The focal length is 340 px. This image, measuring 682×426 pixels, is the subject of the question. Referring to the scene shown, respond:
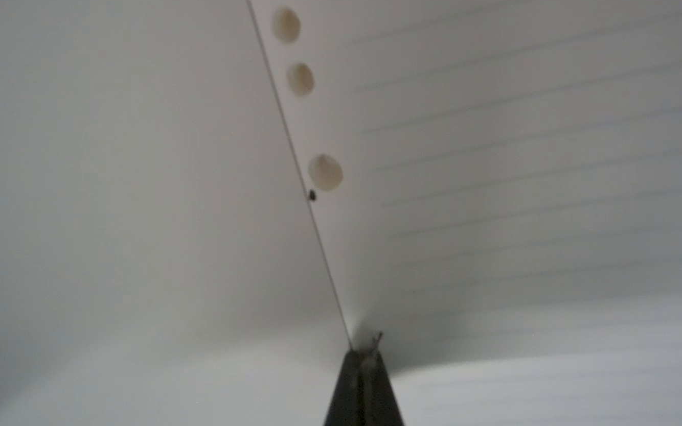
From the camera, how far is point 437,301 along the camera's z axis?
0.09 m

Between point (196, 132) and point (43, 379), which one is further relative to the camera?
point (43, 379)

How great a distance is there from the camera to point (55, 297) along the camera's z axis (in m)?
0.10

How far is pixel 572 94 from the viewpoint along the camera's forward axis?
0.06 meters

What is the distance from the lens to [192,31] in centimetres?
6.7

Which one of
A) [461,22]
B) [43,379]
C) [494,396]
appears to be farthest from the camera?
[43,379]

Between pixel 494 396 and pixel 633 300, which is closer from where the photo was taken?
pixel 633 300

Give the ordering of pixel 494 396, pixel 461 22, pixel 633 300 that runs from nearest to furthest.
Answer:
1. pixel 461 22
2. pixel 633 300
3. pixel 494 396

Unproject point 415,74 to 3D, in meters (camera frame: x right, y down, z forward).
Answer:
(0.015, -0.025, 0.064)

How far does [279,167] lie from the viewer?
0.259ft

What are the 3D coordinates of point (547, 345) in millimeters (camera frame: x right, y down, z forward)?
(53, 31, 90)

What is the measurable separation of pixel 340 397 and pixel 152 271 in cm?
5.8

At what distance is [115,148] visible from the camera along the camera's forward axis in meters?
0.08

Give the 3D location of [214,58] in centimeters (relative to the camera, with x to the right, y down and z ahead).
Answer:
(-2.6, -3.0, 6.9)

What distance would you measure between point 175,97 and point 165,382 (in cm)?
8.6

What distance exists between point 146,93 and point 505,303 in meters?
0.10

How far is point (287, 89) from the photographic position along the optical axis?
70 millimetres

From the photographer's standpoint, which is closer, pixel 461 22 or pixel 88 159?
pixel 461 22

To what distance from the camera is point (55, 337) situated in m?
0.11

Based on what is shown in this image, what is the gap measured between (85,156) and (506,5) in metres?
0.10

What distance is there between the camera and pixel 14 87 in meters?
0.08

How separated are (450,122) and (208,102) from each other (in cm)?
5.1
